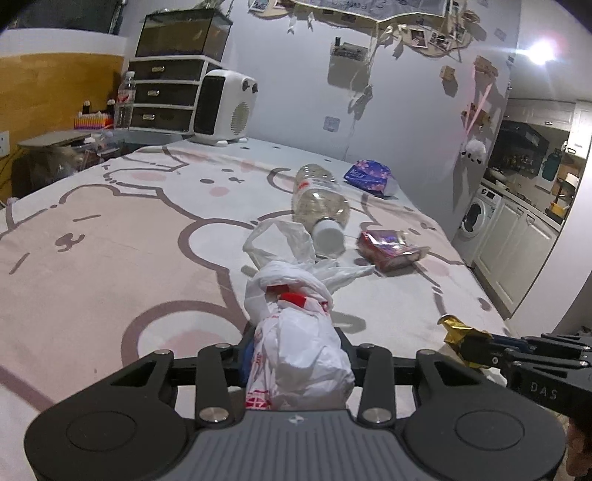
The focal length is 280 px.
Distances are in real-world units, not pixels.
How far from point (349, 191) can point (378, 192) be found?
0.450 ft

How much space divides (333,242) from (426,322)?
122 mm

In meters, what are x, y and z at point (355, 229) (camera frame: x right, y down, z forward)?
(0.088, -0.060, 0.395)

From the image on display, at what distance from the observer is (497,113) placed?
764 millimetres

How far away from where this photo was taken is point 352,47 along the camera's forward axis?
719mm

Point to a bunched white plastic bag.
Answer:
(296, 344)

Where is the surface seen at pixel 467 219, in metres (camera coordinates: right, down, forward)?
(1.871, -0.546, 2.535)

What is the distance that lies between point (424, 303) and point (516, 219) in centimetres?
236.6

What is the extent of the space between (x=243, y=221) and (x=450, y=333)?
10.06 inches

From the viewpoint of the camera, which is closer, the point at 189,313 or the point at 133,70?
the point at 189,313

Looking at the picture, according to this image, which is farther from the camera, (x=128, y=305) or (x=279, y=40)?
(x=279, y=40)

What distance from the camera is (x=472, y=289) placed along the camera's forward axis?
327 millimetres

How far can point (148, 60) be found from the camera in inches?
25.61

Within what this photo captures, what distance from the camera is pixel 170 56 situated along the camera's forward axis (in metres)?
0.65

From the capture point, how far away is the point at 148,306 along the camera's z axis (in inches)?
6.99

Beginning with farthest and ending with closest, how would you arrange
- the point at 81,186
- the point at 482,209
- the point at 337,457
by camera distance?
the point at 482,209, the point at 81,186, the point at 337,457

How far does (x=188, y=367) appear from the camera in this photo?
8.7 centimetres

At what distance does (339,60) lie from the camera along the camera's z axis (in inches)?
31.12
